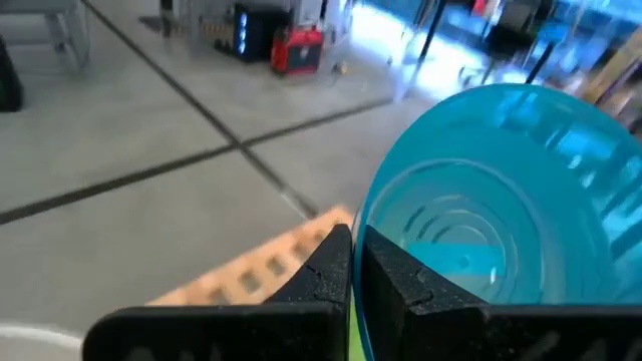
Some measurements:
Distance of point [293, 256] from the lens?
30 centimetres
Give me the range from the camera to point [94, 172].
149 centimetres
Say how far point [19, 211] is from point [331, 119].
177 centimetres
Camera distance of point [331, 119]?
237 centimetres
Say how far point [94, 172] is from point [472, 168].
175 centimetres
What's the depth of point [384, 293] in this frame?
7 centimetres
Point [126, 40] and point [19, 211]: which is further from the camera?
point [126, 40]
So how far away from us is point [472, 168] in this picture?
15 centimetres
